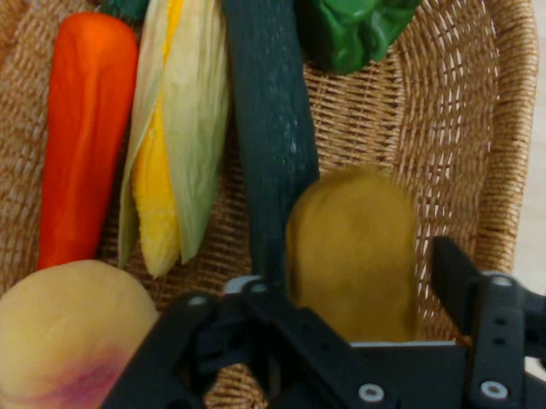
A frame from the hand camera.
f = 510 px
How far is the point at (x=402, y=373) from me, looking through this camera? 4 inches
